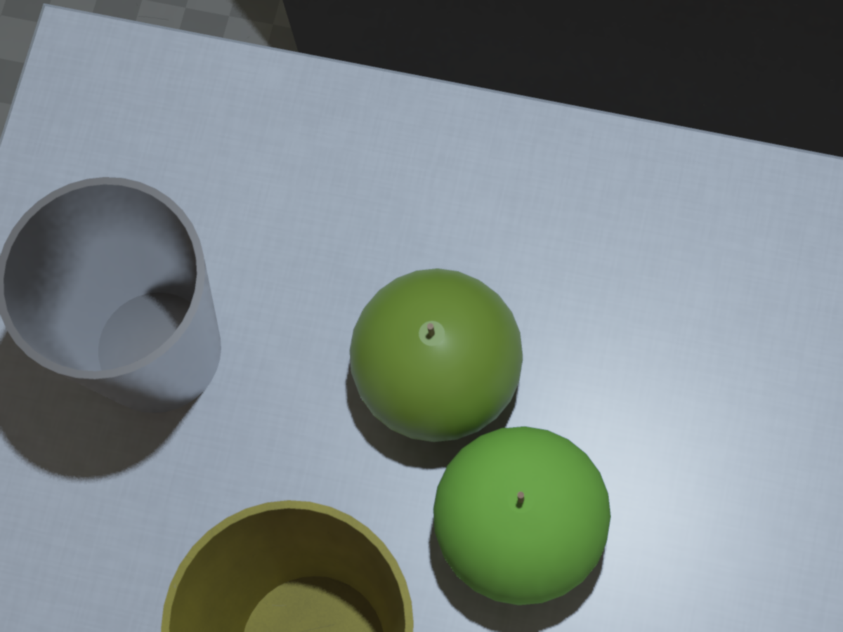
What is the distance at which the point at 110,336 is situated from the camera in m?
0.764

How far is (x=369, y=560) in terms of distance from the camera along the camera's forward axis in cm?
67.6

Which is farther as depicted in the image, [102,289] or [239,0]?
[239,0]

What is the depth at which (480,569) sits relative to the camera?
680mm

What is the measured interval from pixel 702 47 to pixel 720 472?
549 mm

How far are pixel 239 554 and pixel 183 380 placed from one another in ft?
0.249

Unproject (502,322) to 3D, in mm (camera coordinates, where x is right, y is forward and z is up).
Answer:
(32, 705, -3)

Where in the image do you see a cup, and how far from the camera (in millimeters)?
(112,293), 756 millimeters

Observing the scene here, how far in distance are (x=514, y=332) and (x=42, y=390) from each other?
8.11 inches

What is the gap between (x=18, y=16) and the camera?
1.518 m

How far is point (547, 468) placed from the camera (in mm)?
679

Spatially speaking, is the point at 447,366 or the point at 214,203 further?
the point at 214,203

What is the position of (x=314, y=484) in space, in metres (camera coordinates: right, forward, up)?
(-0.044, 0.745, -0.070)

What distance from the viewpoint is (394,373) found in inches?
27.36

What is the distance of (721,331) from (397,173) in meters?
0.155

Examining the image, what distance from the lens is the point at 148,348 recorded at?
29.99 inches

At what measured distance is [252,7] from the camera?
4.943 feet

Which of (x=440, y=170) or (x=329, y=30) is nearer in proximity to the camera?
(x=440, y=170)
